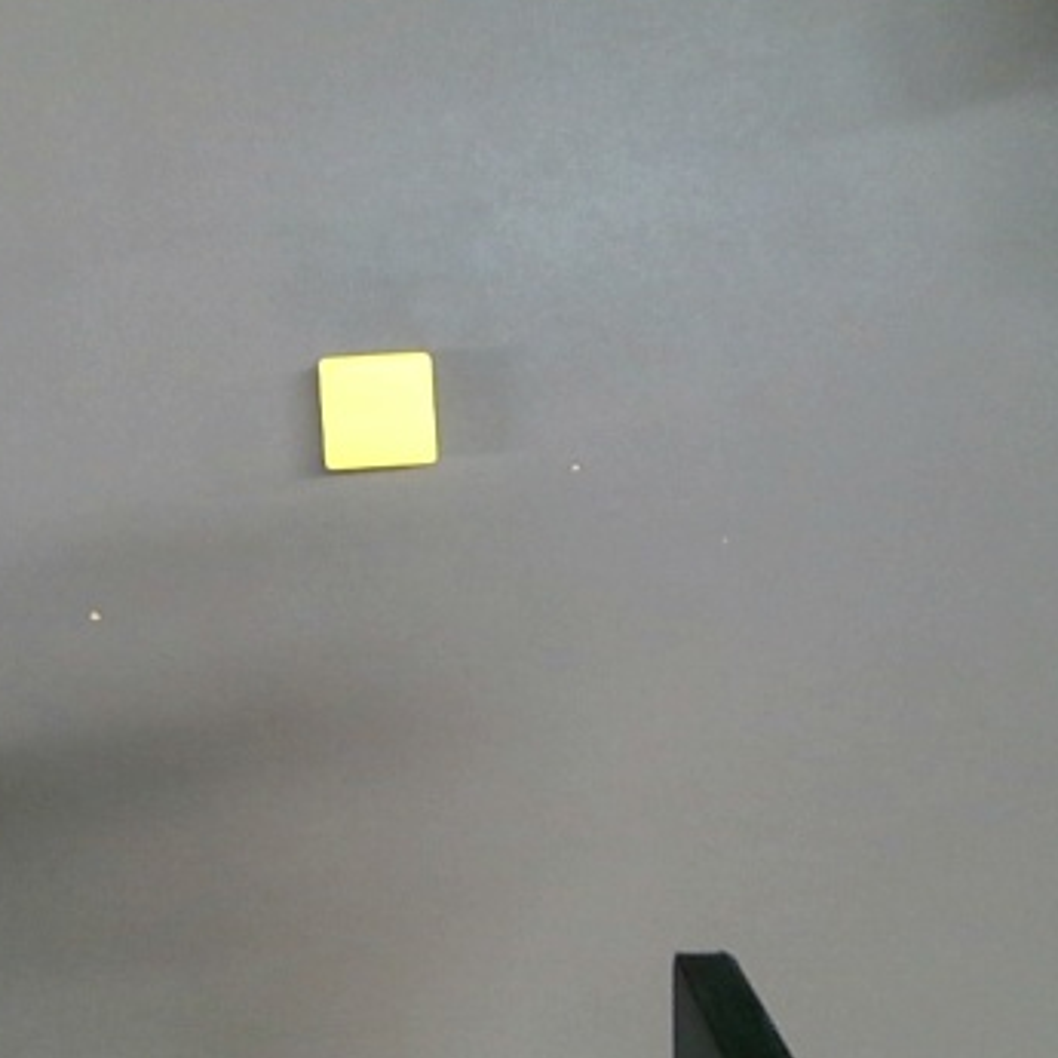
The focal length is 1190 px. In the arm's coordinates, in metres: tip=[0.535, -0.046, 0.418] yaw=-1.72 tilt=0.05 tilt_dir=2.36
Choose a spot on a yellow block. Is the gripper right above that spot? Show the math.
Yellow block: at (378, 397)
Where the gripper would land: (397, 536)
Offset right in the image ≈ -0.007 m
Offset up in the image ≈ 0.069 m
Image right, in the arm's axes = (cos(yaw), sin(yaw)) = (cos(-1.72), sin(-1.72)) = (-0.149, -0.989)
Image up, in the arm's axes = (-sin(yaw), cos(yaw)) = (0.989, -0.149)
Move = offset right · image right + offset up · image up = -0.007 · (-0.149, -0.989) + 0.069 · (0.989, -0.149) = (0.069, -0.003) m
New position = tip + move = (0.535, -0.046) + (0.069, -0.003) = (0.604, -0.049) m
Length of the move = √(0.069² + (-0.003)²) = 0.069 m
Lined up (within 0.02 m)? 0.069 ≥ 0.02, so no
